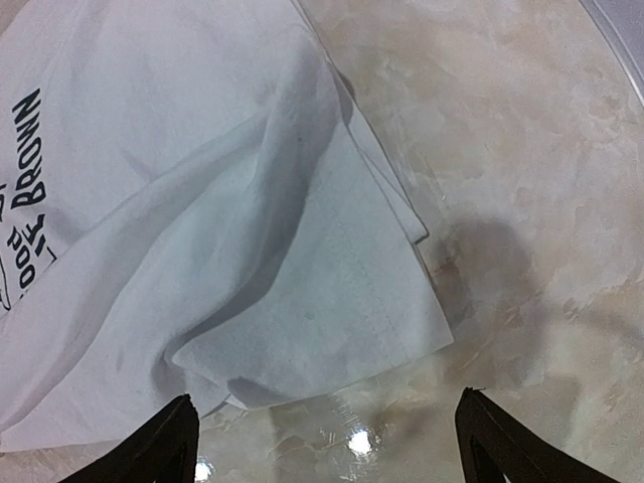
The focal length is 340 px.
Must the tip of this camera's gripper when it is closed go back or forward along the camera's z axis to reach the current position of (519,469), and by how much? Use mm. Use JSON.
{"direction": "back", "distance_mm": 38}

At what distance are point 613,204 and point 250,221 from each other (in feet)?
0.531

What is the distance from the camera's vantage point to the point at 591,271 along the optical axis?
4.64 inches

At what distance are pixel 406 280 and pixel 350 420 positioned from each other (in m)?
0.064

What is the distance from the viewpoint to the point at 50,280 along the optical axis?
5.42 inches

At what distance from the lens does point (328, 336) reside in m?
0.132

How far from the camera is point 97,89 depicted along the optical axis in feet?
0.517

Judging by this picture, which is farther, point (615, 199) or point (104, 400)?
point (104, 400)

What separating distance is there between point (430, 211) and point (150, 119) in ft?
0.455

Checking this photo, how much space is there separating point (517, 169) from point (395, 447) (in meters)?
0.128

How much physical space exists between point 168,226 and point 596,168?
192 mm

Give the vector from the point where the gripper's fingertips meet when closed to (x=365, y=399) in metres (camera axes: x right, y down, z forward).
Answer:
(0.016, 0.013, 0.037)

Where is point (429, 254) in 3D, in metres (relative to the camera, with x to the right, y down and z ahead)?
(0.041, 0.005, 0.129)

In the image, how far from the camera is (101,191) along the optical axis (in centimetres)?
15.2

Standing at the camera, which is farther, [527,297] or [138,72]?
[138,72]

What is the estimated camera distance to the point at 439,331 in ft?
0.416

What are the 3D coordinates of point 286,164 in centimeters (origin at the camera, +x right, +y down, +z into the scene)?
(-1.5, -3.1, 13.7)

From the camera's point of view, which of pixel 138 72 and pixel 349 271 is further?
pixel 138 72

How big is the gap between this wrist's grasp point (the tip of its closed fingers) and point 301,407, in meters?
0.046

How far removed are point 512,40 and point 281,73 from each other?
0.111m

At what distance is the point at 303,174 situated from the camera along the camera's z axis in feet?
0.447

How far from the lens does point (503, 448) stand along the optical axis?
6.3 cm

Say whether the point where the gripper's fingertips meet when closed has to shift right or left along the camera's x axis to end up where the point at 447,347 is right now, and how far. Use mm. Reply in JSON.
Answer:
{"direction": "right", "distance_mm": 48}

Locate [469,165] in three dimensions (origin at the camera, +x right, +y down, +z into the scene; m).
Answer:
(0.059, -0.030, 0.128)

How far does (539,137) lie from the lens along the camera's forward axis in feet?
0.406
